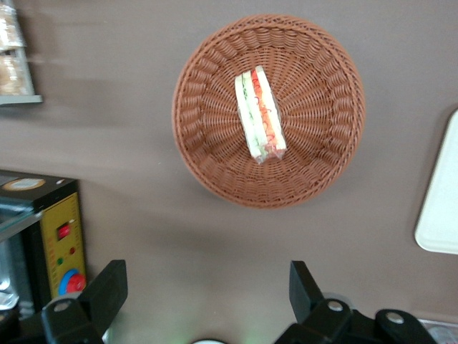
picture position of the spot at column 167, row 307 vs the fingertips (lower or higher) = Lower
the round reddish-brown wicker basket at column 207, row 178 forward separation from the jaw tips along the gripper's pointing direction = 31 centimetres
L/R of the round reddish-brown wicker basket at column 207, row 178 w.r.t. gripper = Left
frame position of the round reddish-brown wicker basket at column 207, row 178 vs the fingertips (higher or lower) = Higher
